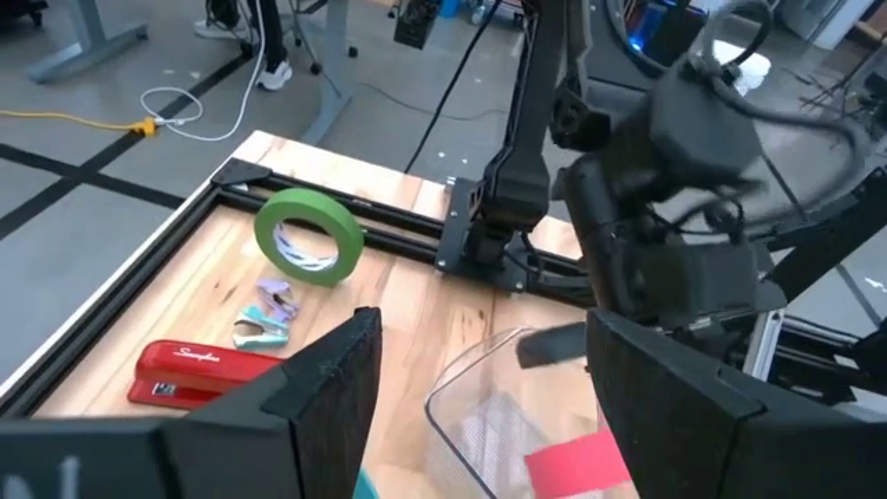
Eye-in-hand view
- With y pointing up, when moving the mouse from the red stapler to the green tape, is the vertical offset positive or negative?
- positive
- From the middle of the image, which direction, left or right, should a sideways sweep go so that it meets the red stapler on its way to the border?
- left
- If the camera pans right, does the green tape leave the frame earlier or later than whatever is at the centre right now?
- earlier
